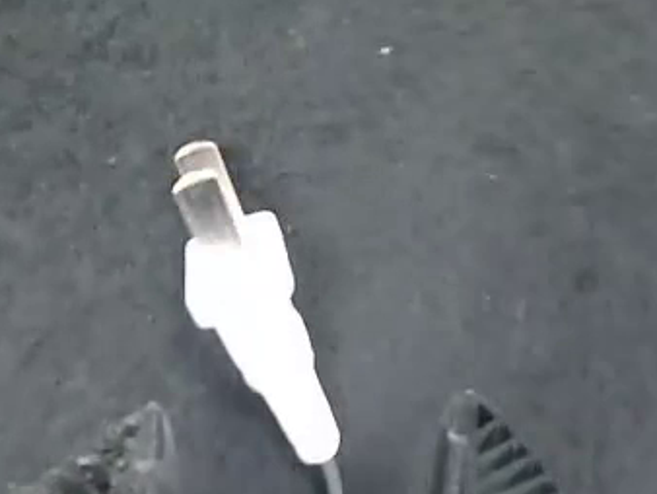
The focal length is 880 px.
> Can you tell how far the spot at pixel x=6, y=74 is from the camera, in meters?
0.124 m
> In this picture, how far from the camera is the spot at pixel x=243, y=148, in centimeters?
13.5 cm
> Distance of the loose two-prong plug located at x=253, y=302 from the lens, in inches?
4.9 in
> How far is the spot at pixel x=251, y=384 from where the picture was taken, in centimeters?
14.0 cm
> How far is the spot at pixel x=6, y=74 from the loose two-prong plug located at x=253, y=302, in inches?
1.9 in
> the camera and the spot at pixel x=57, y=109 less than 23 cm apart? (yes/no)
yes
